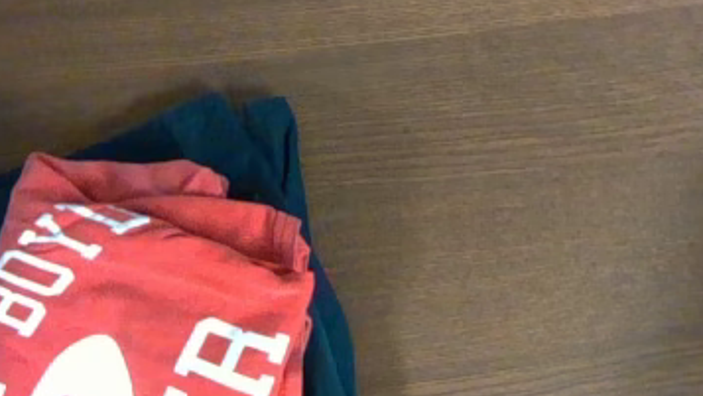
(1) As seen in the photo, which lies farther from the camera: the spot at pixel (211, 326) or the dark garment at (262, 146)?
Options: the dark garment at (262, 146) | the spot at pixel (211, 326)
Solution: the dark garment at (262, 146)
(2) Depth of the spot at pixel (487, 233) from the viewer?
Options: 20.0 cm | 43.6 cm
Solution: 43.6 cm
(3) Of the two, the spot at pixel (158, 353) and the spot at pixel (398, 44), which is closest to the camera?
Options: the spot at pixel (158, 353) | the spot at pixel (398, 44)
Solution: the spot at pixel (158, 353)
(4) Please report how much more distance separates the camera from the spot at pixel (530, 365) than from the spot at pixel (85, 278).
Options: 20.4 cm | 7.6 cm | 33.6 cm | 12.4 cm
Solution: 7.6 cm
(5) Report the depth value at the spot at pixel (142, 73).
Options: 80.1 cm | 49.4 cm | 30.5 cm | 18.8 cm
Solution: 49.4 cm
